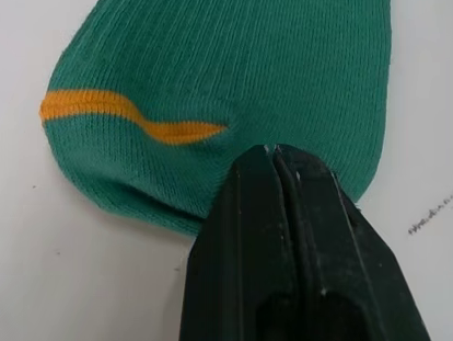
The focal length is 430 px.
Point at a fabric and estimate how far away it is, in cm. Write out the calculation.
Location: (239, 35)
Edge pixels: (93, 9), (389, 56)
Size in the image = √((389 - 93)² + (56 - 9)²) = 300 px
Real size ≈ 8.3 cm
Depth = focal length · real size / size in the image = 430 · 8.3 / 300 = 11.9 cm
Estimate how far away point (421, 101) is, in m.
0.115
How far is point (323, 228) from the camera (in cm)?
6.4
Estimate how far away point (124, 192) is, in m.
0.089
